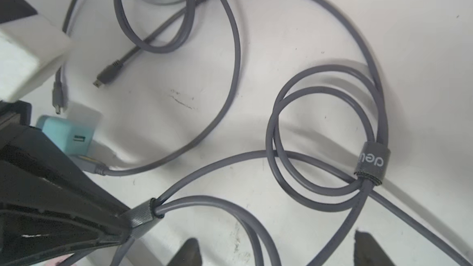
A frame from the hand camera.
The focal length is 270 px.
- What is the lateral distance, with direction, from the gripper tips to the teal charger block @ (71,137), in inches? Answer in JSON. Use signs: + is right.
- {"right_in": -6.7}
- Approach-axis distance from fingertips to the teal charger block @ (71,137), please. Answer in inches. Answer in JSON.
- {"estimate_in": 5.6}
